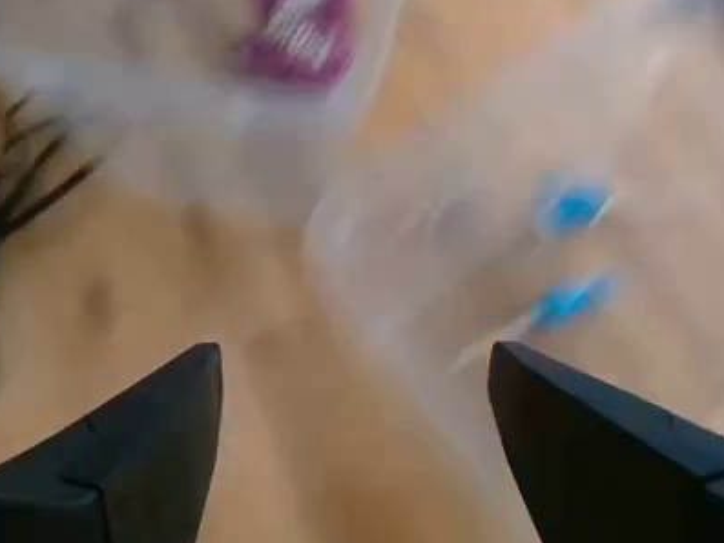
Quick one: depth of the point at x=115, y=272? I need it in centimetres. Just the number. 34.7
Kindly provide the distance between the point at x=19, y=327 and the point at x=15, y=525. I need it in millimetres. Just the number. 340
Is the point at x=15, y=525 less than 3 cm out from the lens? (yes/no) No.
